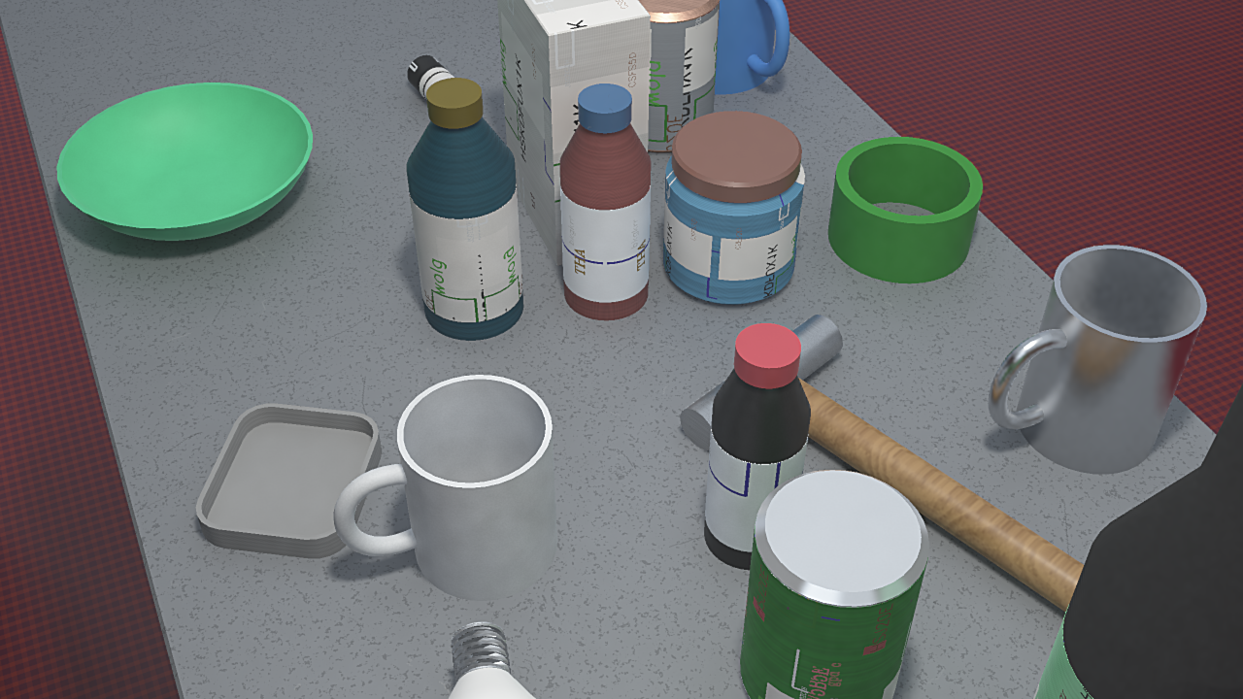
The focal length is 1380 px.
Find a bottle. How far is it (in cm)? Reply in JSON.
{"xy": [605, 208], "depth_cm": 78.4}
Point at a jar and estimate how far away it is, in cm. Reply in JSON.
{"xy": [732, 207], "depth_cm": 80.0}
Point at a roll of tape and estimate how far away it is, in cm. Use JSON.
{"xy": [909, 183], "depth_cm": 91.8}
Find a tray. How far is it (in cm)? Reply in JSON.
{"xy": [285, 480], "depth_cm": 74.6}
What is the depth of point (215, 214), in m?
0.913
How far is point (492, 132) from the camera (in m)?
0.767
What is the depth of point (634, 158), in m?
0.778
